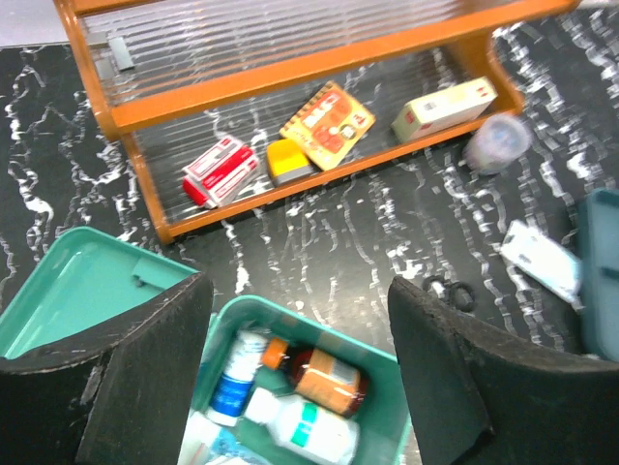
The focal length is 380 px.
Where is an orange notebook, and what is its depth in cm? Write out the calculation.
Location: (332, 121)
Edge pixels: (305, 106), (353, 147)
Size in the image = √((353 − 305)² + (147 − 106)²) = 63 px
Real size ≈ 7.9 cm
Distance from the camera = focal length × real size / size in the image = 380 × 7.9 / 63 = 47.7 cm
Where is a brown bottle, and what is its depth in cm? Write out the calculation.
Location: (325, 380)
Edge pixels: (266, 348), (363, 399)
Size in the image = √((363 − 266)² + (399 − 348)²) = 110 px
Real size ≈ 9.9 cm
Distance from the camera = focal length × real size / size in the image = 380 × 9.9 / 110 = 34.2 cm
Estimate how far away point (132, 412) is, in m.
0.08
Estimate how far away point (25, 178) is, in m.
0.42
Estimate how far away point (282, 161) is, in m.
0.44
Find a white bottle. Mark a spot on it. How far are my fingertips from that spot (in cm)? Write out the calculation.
Where the fingertips would meet: pixel (297, 283), depth ≈ 14.9 cm
White bottle: pixel (228, 397), depth ≈ 33.9 cm
Forward = object depth − fingertip depth = 33.9 − 14.9 = 19.0 cm
Right of the fingertips ≈ -6.4 cm
Down from the fingertips ≈ 12.7 cm
Total distance = √(forward² + right² + down²) = √(19.0² + (-6.4)² + 12.7²) = 23.7 cm
